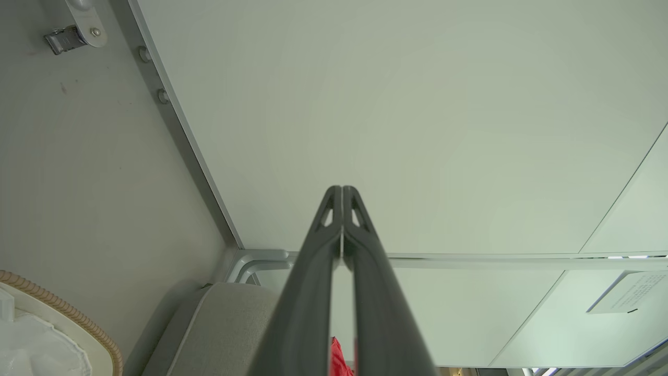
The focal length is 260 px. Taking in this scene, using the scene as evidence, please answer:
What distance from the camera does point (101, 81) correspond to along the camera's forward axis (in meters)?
0.49

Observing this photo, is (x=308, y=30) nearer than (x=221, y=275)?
Yes

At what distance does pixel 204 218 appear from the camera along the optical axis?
0.84 meters

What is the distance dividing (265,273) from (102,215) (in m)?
0.65

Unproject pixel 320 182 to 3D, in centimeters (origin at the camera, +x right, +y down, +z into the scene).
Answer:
(-4.2, 0.6, 72.1)

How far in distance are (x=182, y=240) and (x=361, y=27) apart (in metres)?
0.72

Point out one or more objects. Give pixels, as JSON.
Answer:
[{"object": "clothing", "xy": [336, 360]}, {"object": "basket", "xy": [52, 335]}]

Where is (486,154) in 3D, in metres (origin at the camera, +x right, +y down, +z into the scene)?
(0.363, -0.063, 0.607)

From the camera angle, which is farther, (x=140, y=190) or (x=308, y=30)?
(x=140, y=190)

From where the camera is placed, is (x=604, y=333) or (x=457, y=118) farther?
(x=604, y=333)

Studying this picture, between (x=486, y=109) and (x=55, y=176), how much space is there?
0.84 m

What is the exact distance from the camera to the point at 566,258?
2.567 feet

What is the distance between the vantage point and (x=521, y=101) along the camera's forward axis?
524mm

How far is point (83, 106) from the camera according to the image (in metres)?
0.46

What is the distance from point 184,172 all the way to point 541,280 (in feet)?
4.00

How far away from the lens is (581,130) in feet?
1.78

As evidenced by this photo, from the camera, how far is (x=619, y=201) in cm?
63.3

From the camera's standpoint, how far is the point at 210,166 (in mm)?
719
